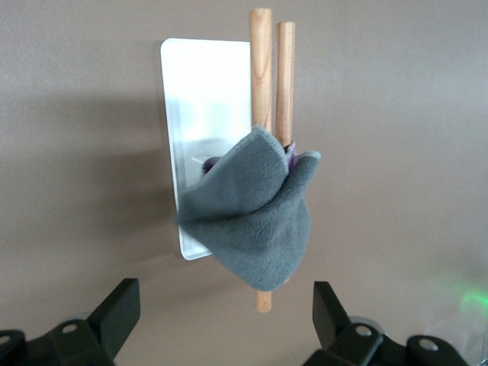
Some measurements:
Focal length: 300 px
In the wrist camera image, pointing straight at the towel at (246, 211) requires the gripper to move up.
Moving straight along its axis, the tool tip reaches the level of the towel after 0.07 meters.
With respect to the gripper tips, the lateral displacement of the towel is 0.01 meters to the right.
